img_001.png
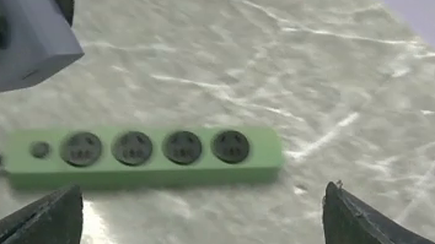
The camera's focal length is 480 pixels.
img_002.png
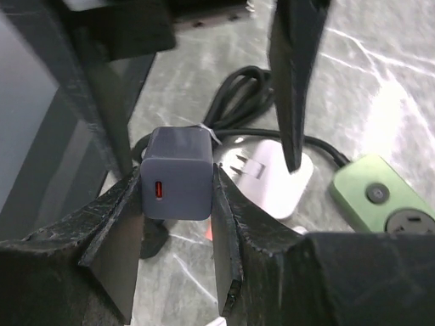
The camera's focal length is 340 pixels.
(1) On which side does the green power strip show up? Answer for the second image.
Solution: right
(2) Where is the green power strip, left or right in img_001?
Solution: left
